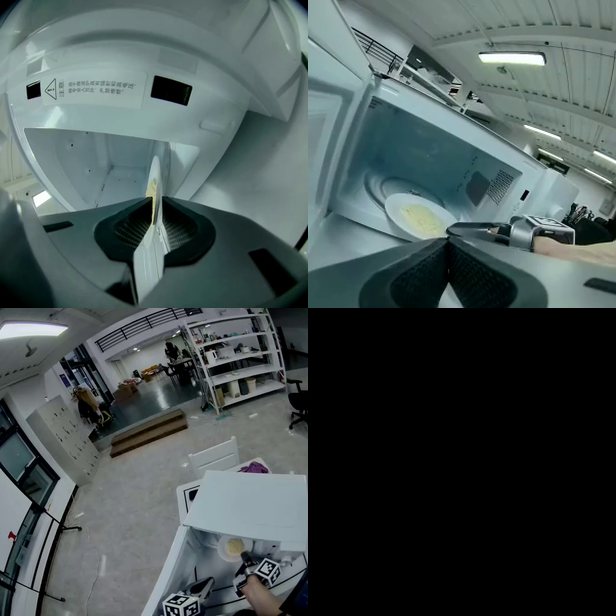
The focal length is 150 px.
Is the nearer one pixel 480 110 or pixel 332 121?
pixel 332 121

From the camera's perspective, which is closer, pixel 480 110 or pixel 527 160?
pixel 527 160

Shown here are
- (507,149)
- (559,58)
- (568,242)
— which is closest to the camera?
(568,242)

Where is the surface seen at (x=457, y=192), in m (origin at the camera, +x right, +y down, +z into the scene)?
(-0.016, 0.130, 0.506)

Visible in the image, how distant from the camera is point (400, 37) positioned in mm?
3670

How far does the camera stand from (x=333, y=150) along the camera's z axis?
0.498 ft

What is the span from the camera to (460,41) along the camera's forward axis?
103.33 inches

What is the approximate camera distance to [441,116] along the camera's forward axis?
219 mm

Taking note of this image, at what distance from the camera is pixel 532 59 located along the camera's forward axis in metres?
1.962

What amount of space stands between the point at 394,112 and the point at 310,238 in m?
0.367

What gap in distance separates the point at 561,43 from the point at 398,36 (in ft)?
13.477

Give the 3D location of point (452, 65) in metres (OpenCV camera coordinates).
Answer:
(-0.201, -2.286, 3.743)

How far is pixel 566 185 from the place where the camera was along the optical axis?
0.876 feet

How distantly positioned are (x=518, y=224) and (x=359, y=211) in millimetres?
246

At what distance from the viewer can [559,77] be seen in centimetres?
250.3

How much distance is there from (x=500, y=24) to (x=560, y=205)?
9.002 feet

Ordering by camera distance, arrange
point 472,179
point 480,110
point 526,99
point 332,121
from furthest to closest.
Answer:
point 480,110 → point 526,99 → point 472,179 → point 332,121

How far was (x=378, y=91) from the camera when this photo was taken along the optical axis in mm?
189

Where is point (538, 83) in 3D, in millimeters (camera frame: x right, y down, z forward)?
(1659, -1516, 3067)

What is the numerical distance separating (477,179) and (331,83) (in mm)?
386

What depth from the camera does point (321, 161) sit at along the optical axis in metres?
0.140

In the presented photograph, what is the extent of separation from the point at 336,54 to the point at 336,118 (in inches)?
3.68

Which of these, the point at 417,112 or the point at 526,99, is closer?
the point at 417,112
